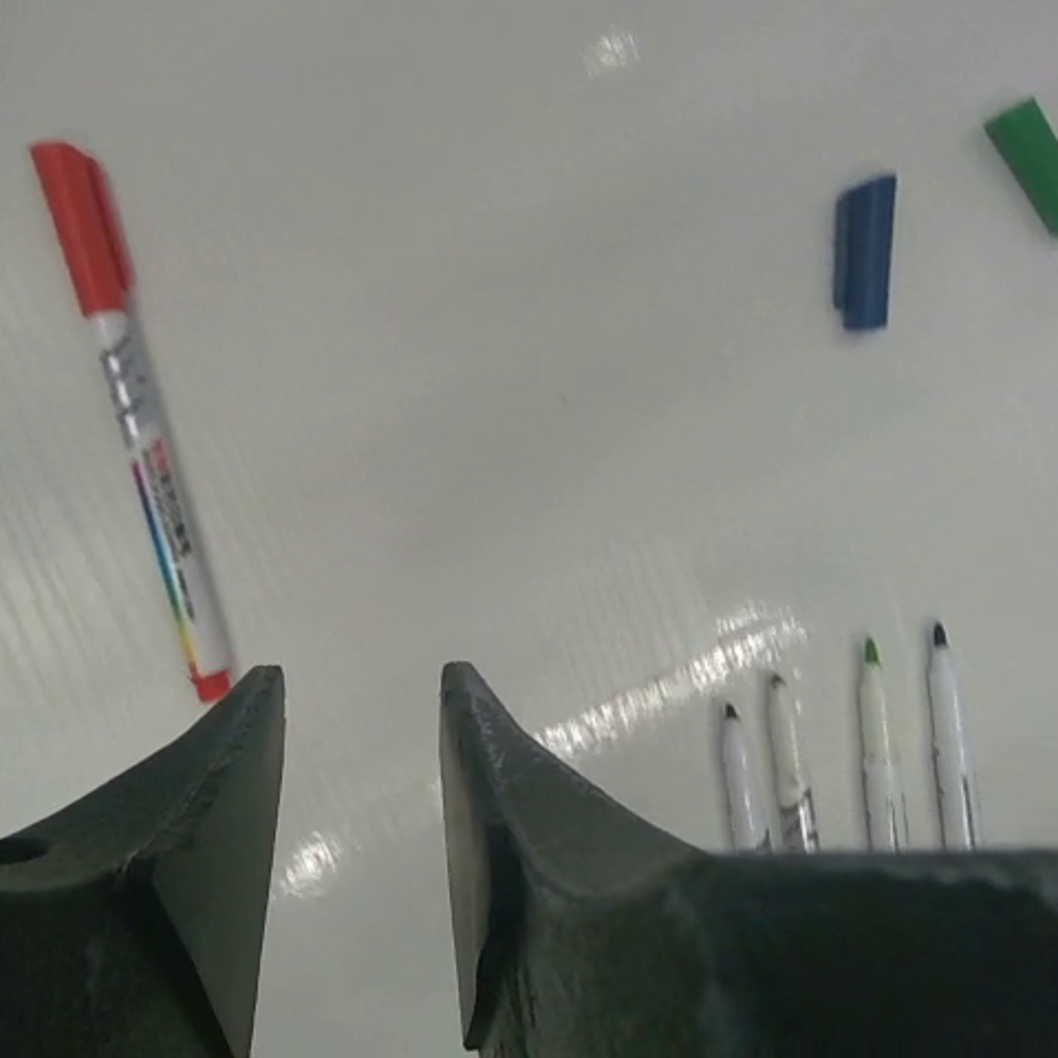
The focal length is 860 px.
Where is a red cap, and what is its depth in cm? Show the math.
Location: (73, 177)
Endpoints: (60, 141), (113, 309)
Size in the image = √((113 − 60)² + (309 − 141)²) = 176 px
True size ≈ 4.1 cm
Depth = focal length × true size / size in the image = 860 × 4.1 / 176 = 20.0 cm
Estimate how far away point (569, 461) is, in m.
0.236
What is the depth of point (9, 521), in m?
0.215
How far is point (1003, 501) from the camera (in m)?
0.256
